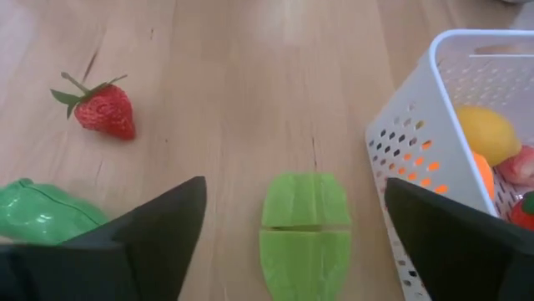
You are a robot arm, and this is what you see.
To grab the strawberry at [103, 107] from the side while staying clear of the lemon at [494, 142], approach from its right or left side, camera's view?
left
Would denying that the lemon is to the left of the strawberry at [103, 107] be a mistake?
no
